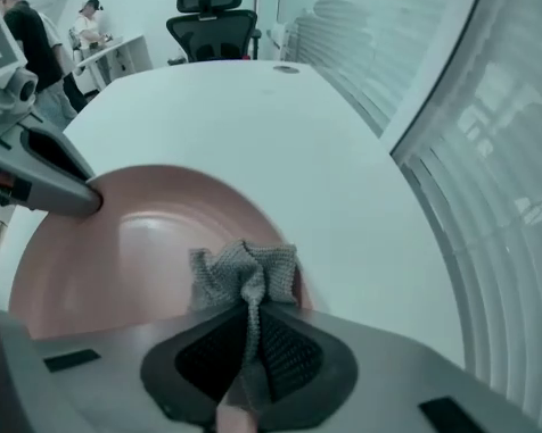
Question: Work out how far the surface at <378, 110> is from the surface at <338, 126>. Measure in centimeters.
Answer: roughly 10.0 centimeters

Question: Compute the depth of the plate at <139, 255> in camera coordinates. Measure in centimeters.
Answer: Roughly 11.6 centimeters from the viewpoint.

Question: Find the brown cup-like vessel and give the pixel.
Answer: There isn't a brown cup-like vessel in this view.

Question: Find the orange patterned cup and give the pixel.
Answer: This photo doesn't show any orange patterned cup.

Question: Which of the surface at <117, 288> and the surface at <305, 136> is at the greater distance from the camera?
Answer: The surface at <305, 136> is farther.

